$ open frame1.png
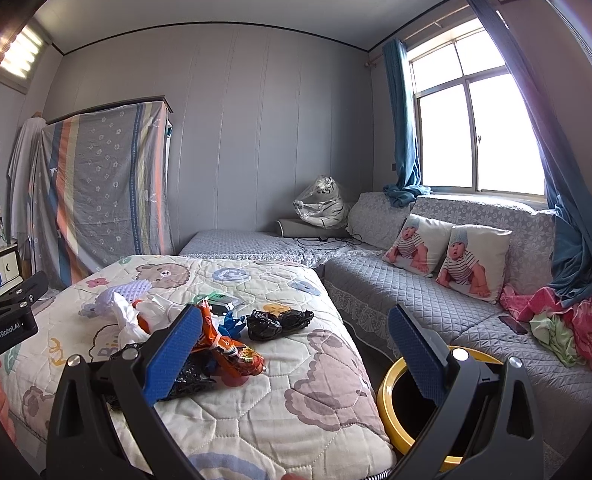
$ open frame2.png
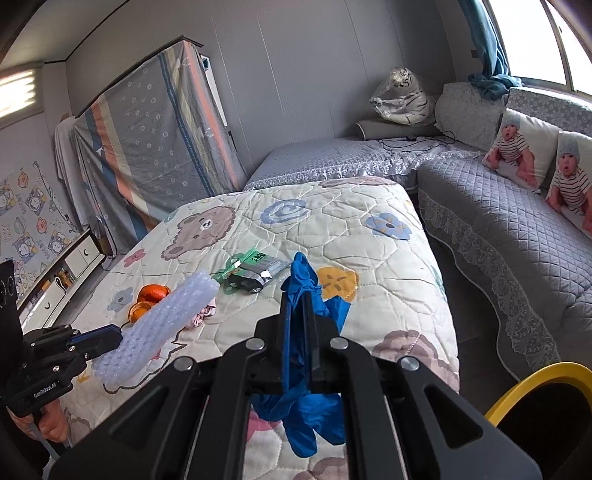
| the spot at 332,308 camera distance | 12 centimetres |
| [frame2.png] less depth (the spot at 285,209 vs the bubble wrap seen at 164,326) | the bubble wrap seen at 164,326 |
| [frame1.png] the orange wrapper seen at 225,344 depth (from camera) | 24 centimetres |
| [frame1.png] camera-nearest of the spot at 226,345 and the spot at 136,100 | the spot at 226,345 |
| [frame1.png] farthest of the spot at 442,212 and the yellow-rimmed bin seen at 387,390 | the spot at 442,212 |
